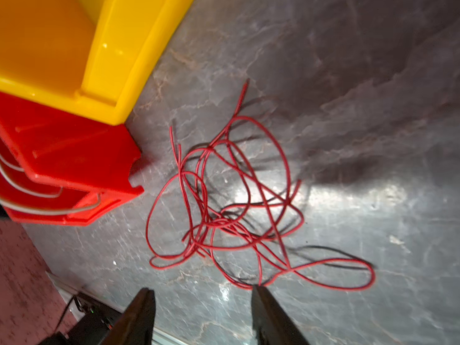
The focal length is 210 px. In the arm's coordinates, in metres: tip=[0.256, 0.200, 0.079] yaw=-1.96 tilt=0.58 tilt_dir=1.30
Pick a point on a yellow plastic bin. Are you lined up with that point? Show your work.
Yellow plastic bin: at (34, 47)
Where the gripper would land: (255, 214)
Gap right in the image ≈ -0.116 m
Gap up in the image ≈ 0.092 m
Image right, in the arm's axes = (cos(yaw), sin(yaw)) = (cos(-1.96), sin(-1.96)) = (-0.379, -0.925)
Image up, in the arm's axes = (-sin(yaw), cos(yaw)) = (0.925, -0.379)
Move = gap right × image right + gap up × image up = -0.116 × (-0.379, -0.925) + 0.092 × (0.925, -0.379) = (0.129, 0.072) m
New position = tip + move = (0.256, 0.200) + (0.129, 0.072) = (0.385, 0.272) m
Length of the move = √(0.129² + 0.072²) = 0.148 m
Lined up (within 0.02 m)? 0.148 ≥ 0.02, so no
